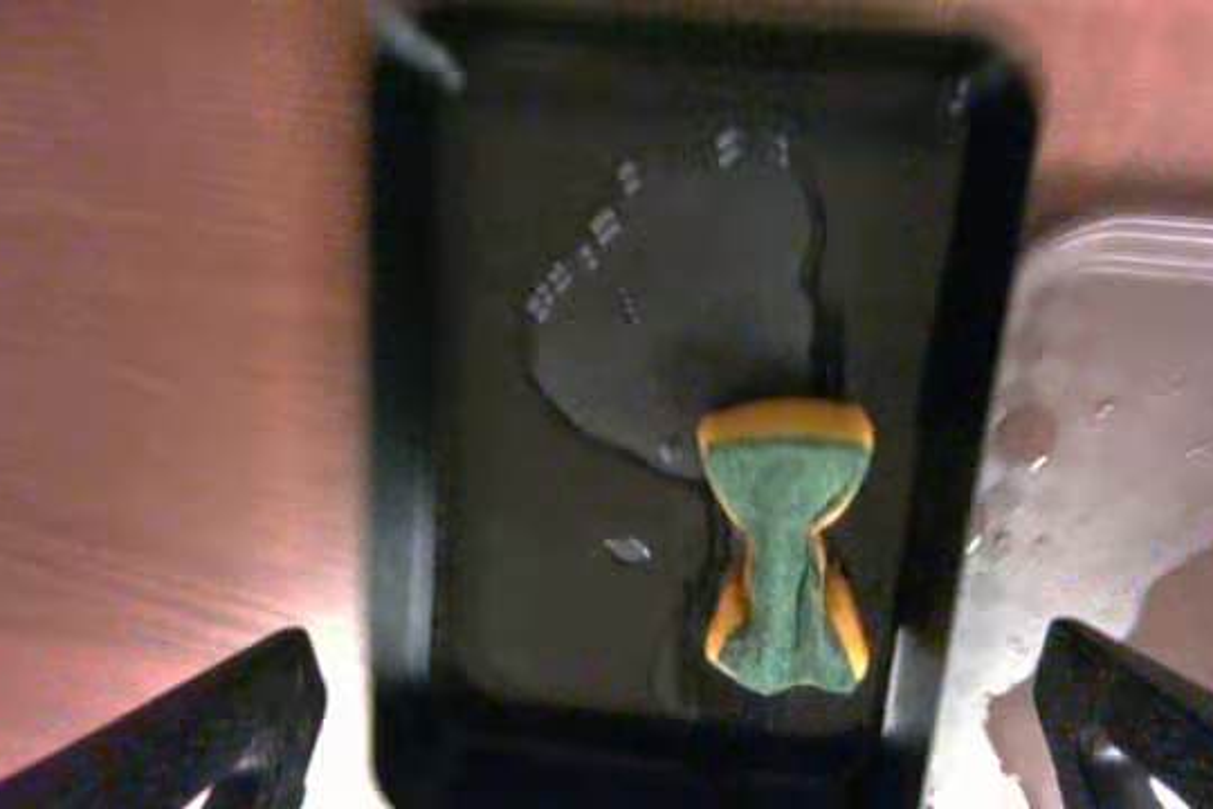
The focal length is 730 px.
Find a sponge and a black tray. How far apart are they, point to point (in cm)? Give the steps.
Sponge: pixel (785, 448), depth ≈ 21.7 cm
Black tray: pixel (551, 695), depth ≈ 27.7 cm
Gap across the image ≈ 12.7 cm
Depth gap = 27.7 - 21.7 = 6.0 cm
Total distance = √(gap across the image² + depth gap²) = √(12.7² + 6.0²) = 14.0 cm
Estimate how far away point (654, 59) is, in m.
0.227
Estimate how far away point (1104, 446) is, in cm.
24.2
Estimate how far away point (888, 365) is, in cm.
24.1
